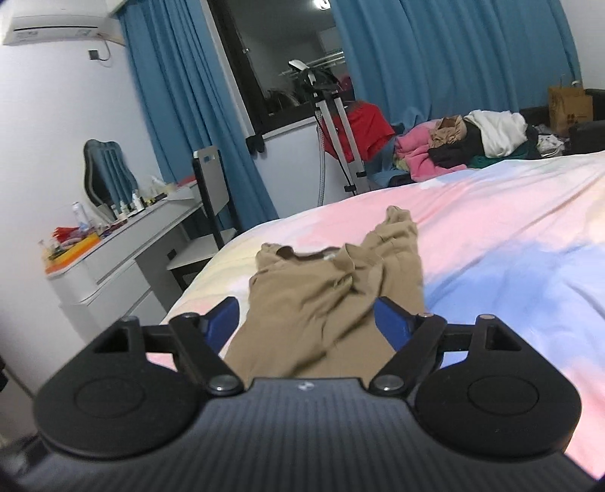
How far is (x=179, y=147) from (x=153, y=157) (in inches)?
9.08

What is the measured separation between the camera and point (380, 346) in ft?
0.93

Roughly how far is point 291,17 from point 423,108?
1052 millimetres

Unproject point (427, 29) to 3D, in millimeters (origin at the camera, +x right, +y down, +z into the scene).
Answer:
(669, -1143, 1148)

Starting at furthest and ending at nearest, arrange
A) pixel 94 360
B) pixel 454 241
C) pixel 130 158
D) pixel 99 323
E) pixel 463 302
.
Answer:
pixel 130 158, pixel 99 323, pixel 454 241, pixel 463 302, pixel 94 360

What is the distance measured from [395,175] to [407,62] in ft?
2.19

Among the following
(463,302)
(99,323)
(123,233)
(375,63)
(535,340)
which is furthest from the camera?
(375,63)

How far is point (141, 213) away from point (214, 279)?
36.16 inches

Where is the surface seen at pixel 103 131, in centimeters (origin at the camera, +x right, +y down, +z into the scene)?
(-125.5, -63.1, 130.8)

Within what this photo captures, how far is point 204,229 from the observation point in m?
1.88

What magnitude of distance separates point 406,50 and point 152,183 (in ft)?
5.78

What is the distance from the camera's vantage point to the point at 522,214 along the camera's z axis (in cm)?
38.0

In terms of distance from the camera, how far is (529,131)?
0.88m

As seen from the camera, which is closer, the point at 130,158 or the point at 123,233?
the point at 123,233

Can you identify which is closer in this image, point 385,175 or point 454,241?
point 454,241

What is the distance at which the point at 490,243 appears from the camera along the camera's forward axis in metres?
0.37

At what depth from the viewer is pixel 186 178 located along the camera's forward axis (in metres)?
1.77

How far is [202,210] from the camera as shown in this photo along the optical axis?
5.871ft

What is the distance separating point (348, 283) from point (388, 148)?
1174mm

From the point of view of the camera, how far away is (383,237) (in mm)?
403

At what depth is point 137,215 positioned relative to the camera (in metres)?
1.28

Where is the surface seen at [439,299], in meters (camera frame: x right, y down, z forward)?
(0.170, 0.084, 0.327)

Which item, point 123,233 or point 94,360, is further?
point 123,233
